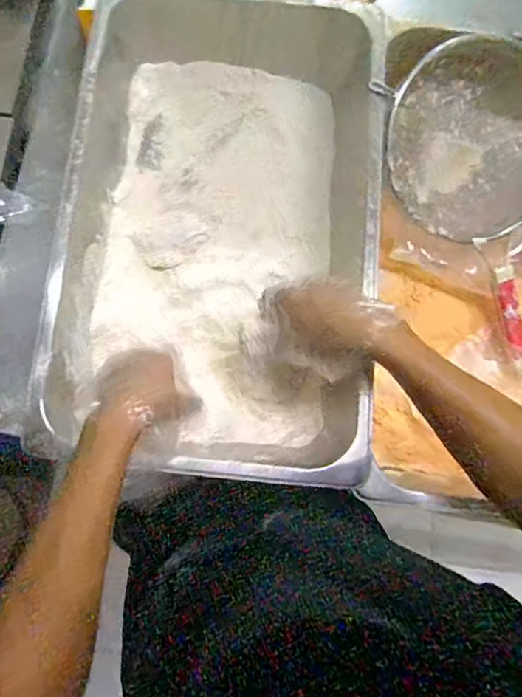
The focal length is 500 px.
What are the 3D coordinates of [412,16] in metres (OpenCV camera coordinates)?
(0.261, -0.575, 0.838)

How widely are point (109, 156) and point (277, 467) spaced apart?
45.1 cm

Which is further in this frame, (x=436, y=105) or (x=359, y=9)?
(x=436, y=105)

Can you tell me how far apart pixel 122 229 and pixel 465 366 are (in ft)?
1.553

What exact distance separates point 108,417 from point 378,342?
23.6 cm

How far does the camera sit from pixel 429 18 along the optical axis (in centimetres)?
83.3

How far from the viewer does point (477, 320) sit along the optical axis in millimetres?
655

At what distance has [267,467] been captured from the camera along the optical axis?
1.626 feet

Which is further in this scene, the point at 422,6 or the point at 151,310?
the point at 422,6

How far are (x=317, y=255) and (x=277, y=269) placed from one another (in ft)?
0.179

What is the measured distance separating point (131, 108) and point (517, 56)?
47.4cm

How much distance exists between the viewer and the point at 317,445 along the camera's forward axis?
590mm

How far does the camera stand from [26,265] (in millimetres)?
626

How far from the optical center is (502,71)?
593mm

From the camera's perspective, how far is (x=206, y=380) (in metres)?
0.619

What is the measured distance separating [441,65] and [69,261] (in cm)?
49.1

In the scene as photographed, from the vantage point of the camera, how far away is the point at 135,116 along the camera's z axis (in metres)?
0.640

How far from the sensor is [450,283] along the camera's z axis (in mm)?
650

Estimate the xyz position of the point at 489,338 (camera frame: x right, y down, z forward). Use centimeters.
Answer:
(28.2, -1.6, 65.5)

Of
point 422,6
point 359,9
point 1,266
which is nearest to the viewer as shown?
point 359,9

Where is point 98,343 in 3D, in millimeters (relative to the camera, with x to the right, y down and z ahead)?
(-195, -7, 585)

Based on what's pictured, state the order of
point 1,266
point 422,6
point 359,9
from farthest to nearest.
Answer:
point 422,6
point 1,266
point 359,9
